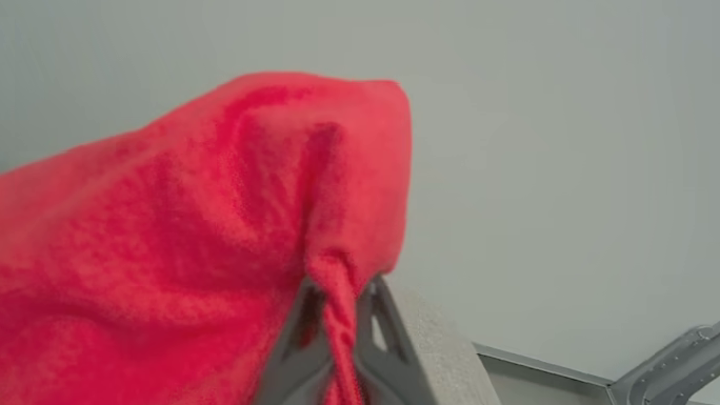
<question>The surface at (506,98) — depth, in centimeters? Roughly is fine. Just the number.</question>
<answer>51</answer>
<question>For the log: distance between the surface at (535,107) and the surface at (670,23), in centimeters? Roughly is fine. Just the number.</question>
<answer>13</answer>
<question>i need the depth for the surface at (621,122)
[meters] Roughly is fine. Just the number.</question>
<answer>0.54</answer>
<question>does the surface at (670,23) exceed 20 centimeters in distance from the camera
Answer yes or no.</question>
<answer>yes</answer>
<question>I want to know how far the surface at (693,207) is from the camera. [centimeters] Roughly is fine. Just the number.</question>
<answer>63</answer>
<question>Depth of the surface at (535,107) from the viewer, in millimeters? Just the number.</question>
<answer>521</answer>
